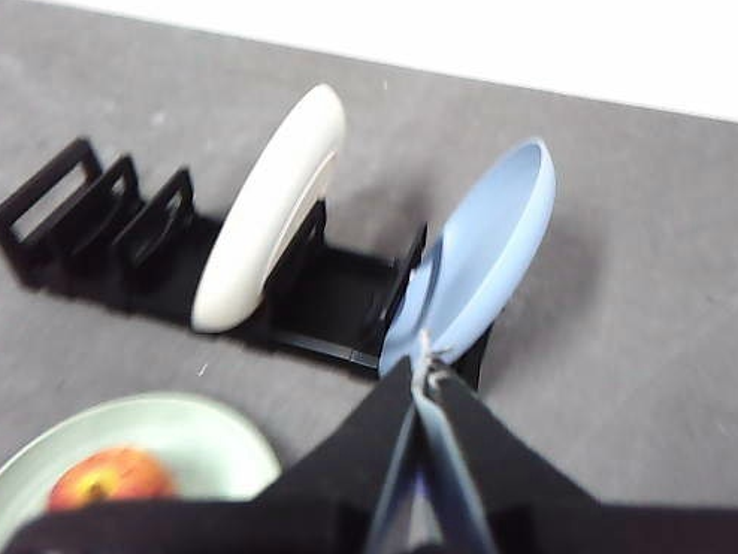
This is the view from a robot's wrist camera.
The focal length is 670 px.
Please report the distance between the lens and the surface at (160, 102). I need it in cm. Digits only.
78.5
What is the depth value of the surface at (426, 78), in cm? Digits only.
80.9
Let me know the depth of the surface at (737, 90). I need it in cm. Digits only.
70.5
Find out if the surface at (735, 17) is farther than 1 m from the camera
no
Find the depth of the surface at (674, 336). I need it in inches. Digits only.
21.2
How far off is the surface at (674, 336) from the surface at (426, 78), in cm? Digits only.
43.7
